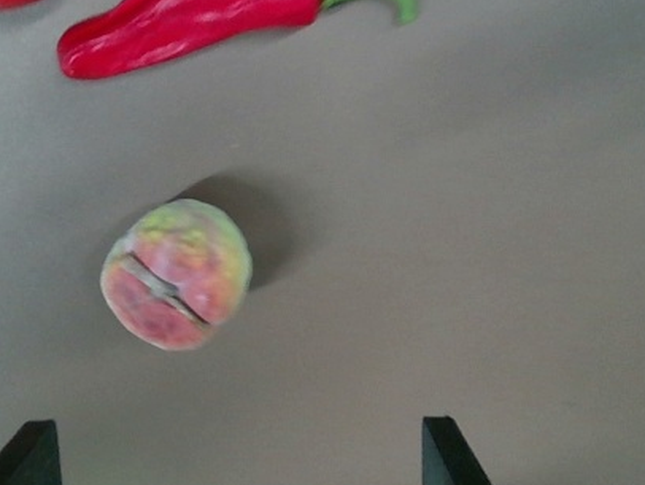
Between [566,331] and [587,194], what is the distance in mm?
92

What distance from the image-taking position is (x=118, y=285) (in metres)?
0.290

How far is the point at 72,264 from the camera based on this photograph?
13.82 inches

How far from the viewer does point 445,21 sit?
299mm

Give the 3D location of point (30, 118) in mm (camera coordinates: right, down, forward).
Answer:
(-153, -65, 310)

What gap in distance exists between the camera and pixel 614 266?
14.50 inches

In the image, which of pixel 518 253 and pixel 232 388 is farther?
pixel 232 388

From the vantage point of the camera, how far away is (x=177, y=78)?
12.03 inches

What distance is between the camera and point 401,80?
31.2 cm

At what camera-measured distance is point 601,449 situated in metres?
0.436

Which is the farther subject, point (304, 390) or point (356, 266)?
point (304, 390)

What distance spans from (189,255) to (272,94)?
0.094 metres

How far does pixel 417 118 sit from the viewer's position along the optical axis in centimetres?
32.2

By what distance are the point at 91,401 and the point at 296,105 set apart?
0.236 metres

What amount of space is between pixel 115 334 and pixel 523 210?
252mm

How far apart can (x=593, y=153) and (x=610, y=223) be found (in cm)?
4.5

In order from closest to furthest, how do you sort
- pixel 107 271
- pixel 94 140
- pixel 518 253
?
pixel 107 271 → pixel 94 140 → pixel 518 253

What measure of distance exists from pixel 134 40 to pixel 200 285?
116 millimetres

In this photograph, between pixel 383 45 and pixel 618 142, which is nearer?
pixel 383 45

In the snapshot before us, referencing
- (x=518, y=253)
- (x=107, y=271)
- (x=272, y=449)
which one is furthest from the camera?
(x=272, y=449)

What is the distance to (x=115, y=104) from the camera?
30.9 centimetres

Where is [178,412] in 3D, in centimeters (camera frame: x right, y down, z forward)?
(-9.5, 11.1, 40.5)

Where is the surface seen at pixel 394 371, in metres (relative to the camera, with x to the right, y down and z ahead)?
(0.045, 0.081, 0.400)
